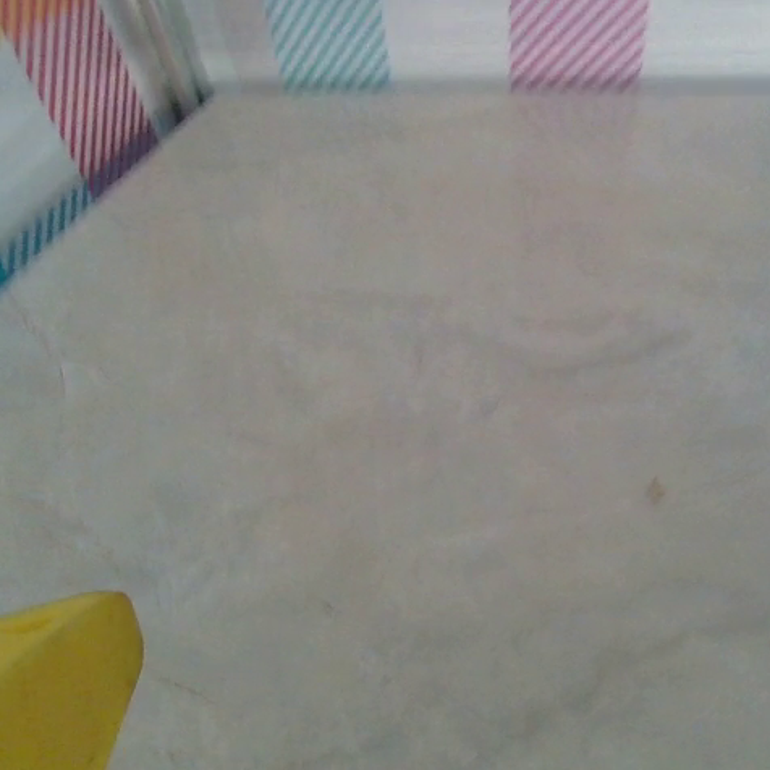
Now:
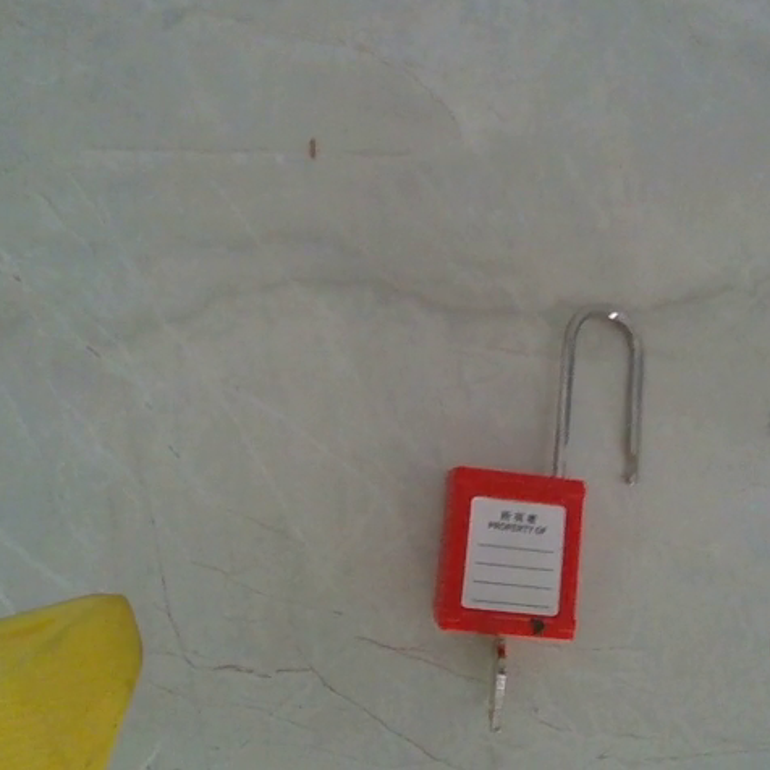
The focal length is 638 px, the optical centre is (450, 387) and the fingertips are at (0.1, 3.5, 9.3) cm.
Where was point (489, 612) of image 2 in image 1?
out of view
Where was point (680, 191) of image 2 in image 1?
out of view
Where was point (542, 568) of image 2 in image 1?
out of view
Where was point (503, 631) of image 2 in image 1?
out of view
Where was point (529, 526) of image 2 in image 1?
out of view
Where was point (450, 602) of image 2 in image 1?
out of view
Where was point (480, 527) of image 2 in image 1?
out of view
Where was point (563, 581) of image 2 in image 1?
out of view
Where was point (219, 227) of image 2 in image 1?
[587, 586]
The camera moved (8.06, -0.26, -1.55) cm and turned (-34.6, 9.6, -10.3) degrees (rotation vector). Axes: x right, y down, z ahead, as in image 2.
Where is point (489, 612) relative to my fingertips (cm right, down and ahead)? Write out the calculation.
Same point in image 1: out of view, so can't triangulate
Estimated depth ~ 17.4 cm
Right of the camera = (x - centre x) * depth / focal length = (489 - 450) * 17.4 / 638 = 1.1 cm
Down from the camera = (y - centre y) * depth / focal length = (612 - 387) * 17.4 / 638 = 6.1 cm
Offset = (right, down, depth) - fingertips = (1.1, 6.1, 17.4) - (0.1, 3.5, 9.3) = (1.0, 2.6, 8.1) cm
Would closing now pinch that exact spot? no
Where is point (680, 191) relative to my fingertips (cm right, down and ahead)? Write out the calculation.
Same point in image 1: out of view, so can't triangulate
Estimated depth ~ 22.4 cm
Right of the camera = (x - centre x) * depth / focal length = (680 - 450) * 22.4 / 638 = 8.1 cm
Down from the camera = (y - centre y) * depth / focal length = (191 - 387) * 22.4 / 638 = -6.9 cm
Offset = (right, down, depth) - fingertips = (8.1, -6.9, 22.4) - (0.1, 3.5, 9.3) = (8.0, -10.4, 13.1) cm
Would closing now pinch that exact spot? no
